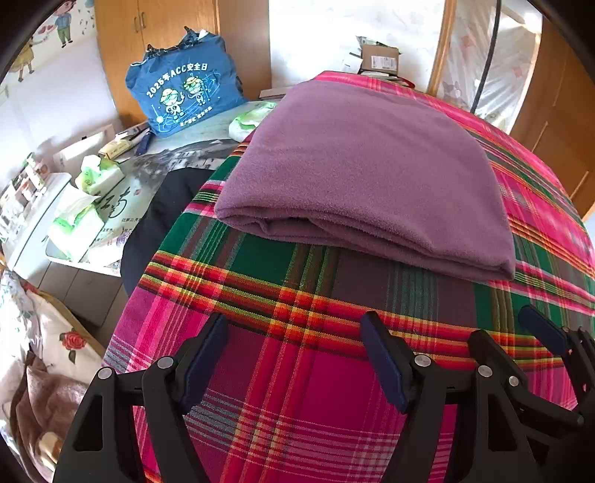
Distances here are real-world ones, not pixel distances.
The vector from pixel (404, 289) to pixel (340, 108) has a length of 15.1 cm.
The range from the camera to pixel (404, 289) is 13.1 cm.
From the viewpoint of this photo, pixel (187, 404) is 6.0 cm away.
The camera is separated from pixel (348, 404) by 9.7 cm.
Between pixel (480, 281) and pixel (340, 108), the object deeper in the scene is pixel (340, 108).
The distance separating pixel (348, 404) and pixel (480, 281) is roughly 13.1 cm.
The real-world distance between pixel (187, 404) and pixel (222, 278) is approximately 8.4 cm.
